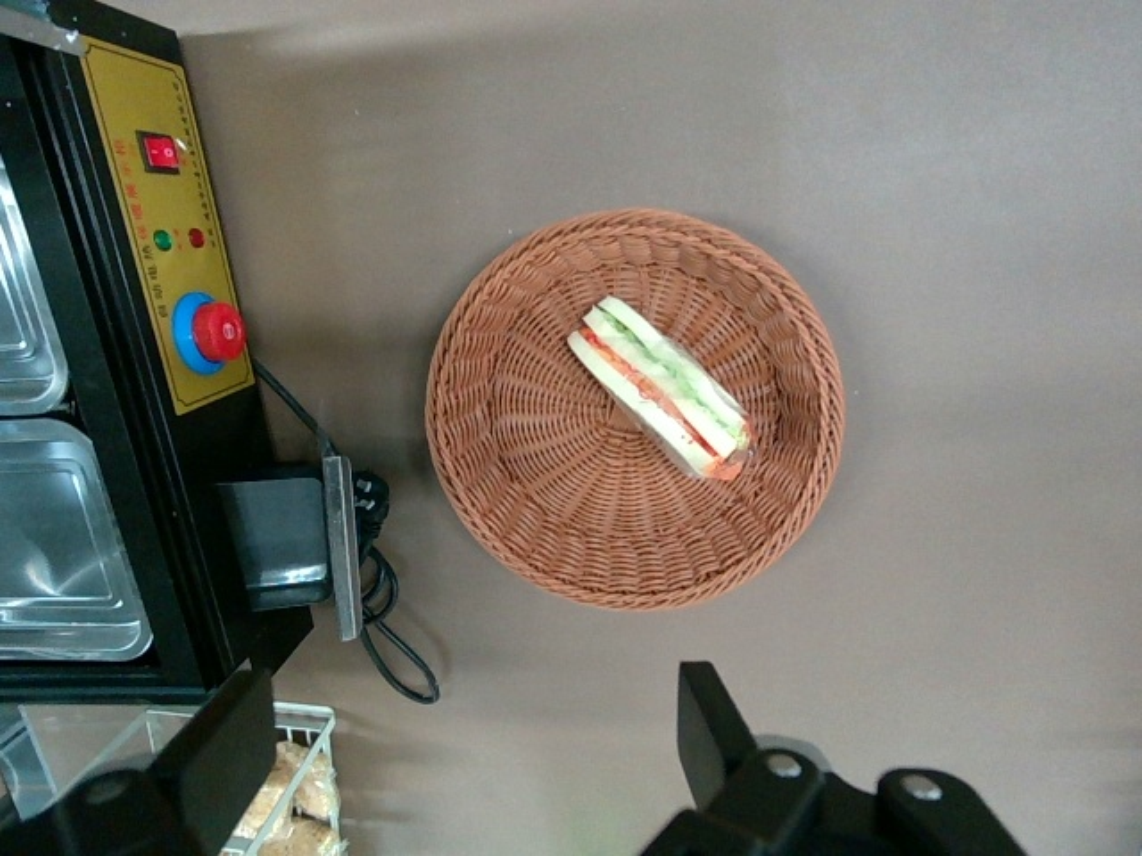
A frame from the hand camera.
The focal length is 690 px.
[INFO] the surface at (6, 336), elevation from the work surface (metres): 0.121
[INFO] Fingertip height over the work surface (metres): 0.389
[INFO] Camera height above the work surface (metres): 0.526
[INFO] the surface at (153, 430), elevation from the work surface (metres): 0.130
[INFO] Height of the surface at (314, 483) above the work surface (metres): 0.067
